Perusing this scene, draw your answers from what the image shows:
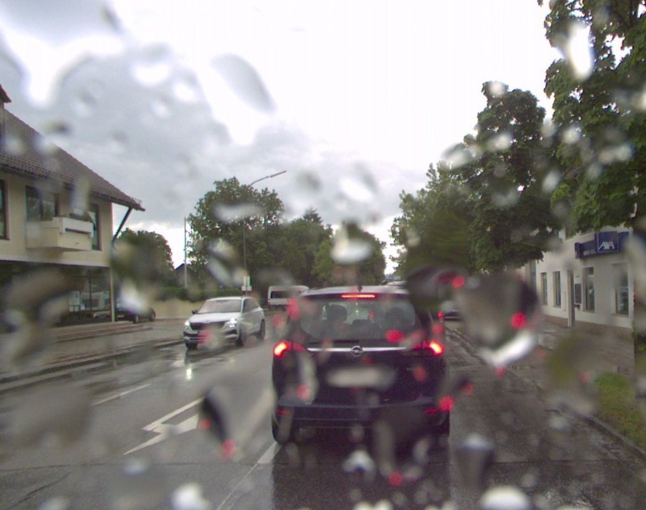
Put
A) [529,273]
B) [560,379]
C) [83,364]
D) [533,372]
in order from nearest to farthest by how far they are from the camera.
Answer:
[560,379]
[533,372]
[83,364]
[529,273]

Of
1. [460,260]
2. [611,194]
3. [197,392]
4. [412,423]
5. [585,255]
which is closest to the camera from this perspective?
[412,423]

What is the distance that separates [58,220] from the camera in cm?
2466

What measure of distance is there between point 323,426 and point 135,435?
8.32 ft

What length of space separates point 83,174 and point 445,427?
28.4m

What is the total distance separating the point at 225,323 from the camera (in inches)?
772

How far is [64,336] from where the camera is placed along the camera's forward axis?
79.2ft

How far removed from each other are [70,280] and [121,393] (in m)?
22.4

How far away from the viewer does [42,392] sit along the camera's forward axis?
11.4m

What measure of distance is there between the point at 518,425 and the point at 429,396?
14273 mm

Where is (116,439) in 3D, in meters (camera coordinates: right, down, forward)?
(-2.20, 2.01, 6.84)

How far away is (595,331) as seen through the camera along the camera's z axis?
20063 millimetres

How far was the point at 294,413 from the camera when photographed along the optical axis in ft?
18.2

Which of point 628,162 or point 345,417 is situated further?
point 628,162

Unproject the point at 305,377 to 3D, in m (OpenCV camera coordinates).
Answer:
(-0.12, 1.14, 5.63)

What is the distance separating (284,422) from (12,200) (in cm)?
2191

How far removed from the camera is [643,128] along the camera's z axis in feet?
19.5

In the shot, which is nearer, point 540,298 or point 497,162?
point 497,162

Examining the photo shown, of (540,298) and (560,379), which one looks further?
(540,298)

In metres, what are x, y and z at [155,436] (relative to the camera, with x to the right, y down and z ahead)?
(-1.80, 2.00, 6.88)

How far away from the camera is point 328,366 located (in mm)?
5540

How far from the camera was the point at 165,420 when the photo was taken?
7724 mm

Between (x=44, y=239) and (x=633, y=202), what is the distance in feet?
74.6
